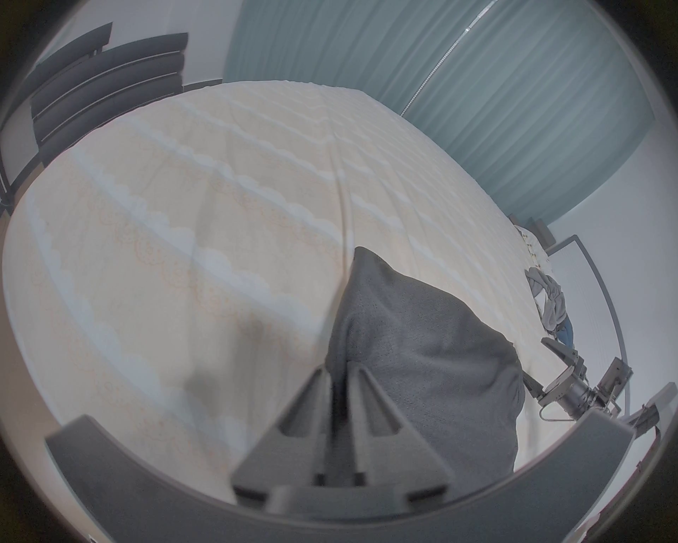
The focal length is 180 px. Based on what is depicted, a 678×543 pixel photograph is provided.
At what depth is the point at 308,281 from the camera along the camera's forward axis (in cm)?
12.5

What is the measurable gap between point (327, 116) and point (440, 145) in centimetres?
130.5

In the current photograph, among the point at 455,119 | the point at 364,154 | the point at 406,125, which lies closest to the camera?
the point at 364,154

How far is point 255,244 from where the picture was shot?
0.12 m

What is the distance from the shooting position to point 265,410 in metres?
0.08

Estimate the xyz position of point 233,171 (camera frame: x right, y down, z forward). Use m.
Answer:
(-0.095, -0.091, 0.141)

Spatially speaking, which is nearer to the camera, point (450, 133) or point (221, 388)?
point (221, 388)

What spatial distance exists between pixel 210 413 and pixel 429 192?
419 millimetres

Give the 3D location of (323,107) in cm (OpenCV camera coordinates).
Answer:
(-3.2, -37.1, 32.7)

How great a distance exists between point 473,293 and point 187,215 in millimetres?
336

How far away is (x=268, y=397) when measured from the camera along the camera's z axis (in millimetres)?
81

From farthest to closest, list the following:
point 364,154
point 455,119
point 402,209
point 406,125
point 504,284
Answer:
point 455,119 → point 406,125 → point 504,284 → point 364,154 → point 402,209

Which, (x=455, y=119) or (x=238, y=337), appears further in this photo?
(x=455, y=119)

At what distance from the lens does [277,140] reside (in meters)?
0.19

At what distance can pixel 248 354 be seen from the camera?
87 millimetres

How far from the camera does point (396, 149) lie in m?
0.37

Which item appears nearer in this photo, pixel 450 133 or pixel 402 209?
pixel 402 209

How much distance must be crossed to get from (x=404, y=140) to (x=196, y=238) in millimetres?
622

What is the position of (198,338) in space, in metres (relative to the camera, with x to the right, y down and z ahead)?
(-0.074, 0.035, 0.080)

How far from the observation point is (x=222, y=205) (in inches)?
4.77

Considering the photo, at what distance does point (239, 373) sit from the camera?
0.265 feet

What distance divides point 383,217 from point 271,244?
0.13 meters

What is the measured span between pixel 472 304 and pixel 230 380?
27.6cm
